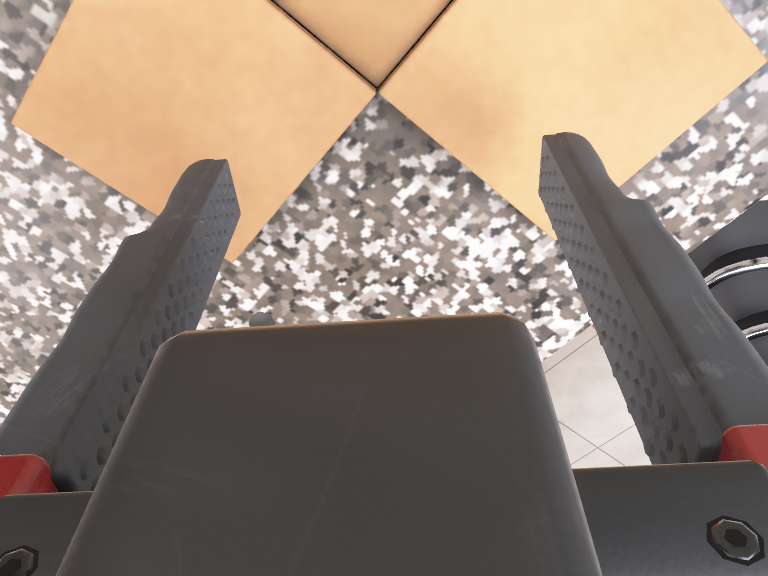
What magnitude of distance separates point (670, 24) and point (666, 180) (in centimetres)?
5.6

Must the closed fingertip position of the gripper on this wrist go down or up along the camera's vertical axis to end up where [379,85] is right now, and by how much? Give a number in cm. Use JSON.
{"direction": "up", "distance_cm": 3.1}

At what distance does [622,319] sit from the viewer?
105mm

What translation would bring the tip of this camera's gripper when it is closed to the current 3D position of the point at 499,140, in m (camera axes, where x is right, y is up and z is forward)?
(0.035, 0.016, 0.028)

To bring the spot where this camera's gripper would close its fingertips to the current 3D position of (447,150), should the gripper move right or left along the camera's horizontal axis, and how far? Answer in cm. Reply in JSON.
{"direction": "right", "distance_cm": 2.0}

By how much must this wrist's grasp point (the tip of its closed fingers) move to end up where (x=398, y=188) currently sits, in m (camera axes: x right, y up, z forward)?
(0.005, 0.004, 0.049)

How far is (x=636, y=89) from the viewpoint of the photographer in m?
0.184

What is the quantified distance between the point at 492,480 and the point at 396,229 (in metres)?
0.189

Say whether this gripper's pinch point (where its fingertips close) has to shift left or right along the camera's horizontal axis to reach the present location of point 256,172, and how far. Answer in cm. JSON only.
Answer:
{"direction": "left", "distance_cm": 4.1}

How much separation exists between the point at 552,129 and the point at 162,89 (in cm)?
11.8

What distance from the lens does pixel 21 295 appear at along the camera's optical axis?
24.2cm

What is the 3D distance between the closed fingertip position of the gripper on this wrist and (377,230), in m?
0.059

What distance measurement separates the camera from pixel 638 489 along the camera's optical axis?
6.1 centimetres

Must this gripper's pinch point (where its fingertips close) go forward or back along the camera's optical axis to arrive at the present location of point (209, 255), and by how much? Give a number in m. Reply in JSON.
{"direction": "back", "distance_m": 0.024}

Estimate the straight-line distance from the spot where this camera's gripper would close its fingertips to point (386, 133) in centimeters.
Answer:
4.2

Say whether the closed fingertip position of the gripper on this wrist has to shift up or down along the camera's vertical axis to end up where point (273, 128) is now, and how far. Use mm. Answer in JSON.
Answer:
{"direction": "up", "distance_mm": 19}

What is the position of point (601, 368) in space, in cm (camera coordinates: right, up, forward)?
(49.3, -18.3, 141.9)

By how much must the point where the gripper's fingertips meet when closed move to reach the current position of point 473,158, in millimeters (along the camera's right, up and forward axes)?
(28, 11, 31)

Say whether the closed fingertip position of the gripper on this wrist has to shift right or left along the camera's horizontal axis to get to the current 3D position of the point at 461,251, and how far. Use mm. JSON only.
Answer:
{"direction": "right", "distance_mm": 28}

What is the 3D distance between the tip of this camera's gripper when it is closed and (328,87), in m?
0.038
